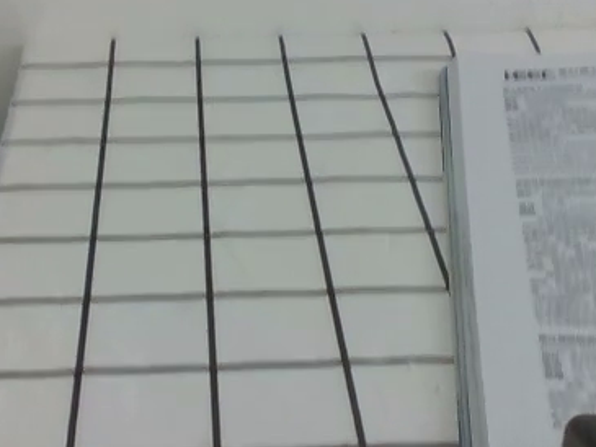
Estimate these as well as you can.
Looking at this photo, what's the depth of the surface at (283,234)?
a) 88 centimetres
b) 46 centimetres
=> b)
For the log: distance between the surface at (428,191) and the surface at (283,234)?
a) 4 centimetres
b) 8 centimetres
=> b)
How far away does the surface at (232,431) sit from the point where this was shot?
a) 62 centimetres
b) 35 centimetres
=> b)
Report the depth value at the surface at (433,217).
a) 47 centimetres
b) 28 centimetres
c) 79 centimetres
=> a)
